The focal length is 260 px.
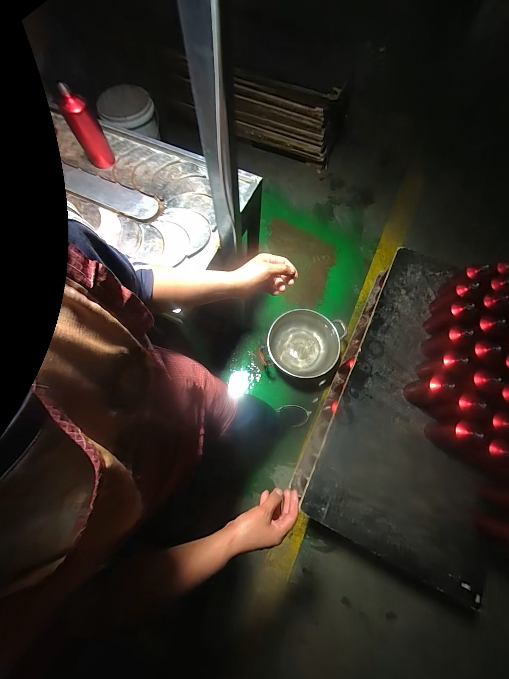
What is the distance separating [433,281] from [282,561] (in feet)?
4.50

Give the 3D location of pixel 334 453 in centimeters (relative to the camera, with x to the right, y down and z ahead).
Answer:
(28.6, 41.1, 94.0)

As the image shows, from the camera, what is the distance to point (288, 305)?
1.50 meters

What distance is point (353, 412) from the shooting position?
3.273 ft

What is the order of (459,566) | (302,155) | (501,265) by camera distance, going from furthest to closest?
(302,155) → (501,265) → (459,566)

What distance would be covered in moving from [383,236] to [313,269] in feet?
1.66

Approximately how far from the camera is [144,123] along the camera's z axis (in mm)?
1595

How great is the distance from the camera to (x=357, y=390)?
102.2 cm

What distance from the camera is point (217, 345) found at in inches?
53.11

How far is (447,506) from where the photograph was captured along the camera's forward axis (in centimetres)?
89.2

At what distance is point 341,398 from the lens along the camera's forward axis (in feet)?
3.36

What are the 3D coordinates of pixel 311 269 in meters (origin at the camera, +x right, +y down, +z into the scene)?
(0.337, -0.412, 1.548)

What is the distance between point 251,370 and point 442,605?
122.5 centimetres

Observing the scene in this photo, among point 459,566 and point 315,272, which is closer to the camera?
point 459,566

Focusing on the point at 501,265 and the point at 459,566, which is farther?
the point at 501,265

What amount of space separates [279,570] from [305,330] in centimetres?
103.6

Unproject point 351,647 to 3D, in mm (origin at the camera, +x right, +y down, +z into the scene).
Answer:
(375, 1191, 1010)

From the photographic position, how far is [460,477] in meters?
0.94

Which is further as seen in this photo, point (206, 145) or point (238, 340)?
point (238, 340)

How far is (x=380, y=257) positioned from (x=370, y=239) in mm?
141

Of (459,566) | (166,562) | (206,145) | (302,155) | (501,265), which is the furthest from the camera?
(302,155)

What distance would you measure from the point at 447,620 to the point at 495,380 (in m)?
0.99

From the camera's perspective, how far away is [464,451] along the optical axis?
892 millimetres
